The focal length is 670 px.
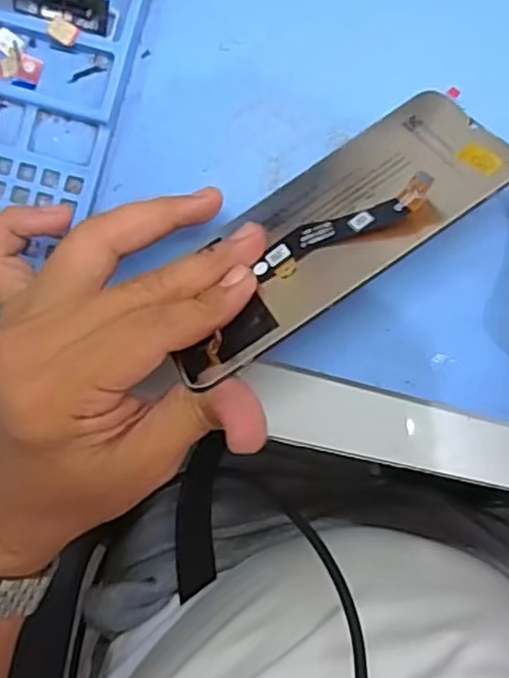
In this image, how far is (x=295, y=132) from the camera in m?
0.30

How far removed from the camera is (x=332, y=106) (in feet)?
0.98

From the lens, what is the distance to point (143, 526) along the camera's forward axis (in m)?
0.47

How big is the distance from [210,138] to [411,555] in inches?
10.23

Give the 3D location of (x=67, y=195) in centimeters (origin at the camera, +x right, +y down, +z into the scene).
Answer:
(-8.0, -6.2, 30.1)

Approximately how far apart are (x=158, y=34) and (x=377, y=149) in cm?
11.0

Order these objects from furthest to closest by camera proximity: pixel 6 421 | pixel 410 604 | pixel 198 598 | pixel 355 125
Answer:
pixel 198 598
pixel 410 604
pixel 355 125
pixel 6 421

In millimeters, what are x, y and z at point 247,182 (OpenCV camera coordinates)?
(-2, -70, 299)

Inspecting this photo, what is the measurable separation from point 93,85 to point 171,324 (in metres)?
0.12

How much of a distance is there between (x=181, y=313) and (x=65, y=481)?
7.3 cm

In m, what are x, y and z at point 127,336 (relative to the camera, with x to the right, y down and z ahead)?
(-0.044, -0.001, 0.247)

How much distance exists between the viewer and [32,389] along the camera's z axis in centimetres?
23.5

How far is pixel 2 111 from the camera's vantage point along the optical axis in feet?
0.99

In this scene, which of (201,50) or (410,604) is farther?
(410,604)

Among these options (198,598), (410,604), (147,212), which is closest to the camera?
(147,212)

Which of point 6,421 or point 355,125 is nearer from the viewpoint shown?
point 6,421

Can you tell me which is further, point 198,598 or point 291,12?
point 198,598

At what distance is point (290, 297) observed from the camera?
0.863 ft

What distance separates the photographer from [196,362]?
0.862ft

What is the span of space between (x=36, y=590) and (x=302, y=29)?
27.1 cm

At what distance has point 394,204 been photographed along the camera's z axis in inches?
10.25

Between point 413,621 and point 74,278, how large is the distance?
229mm

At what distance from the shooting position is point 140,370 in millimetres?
250
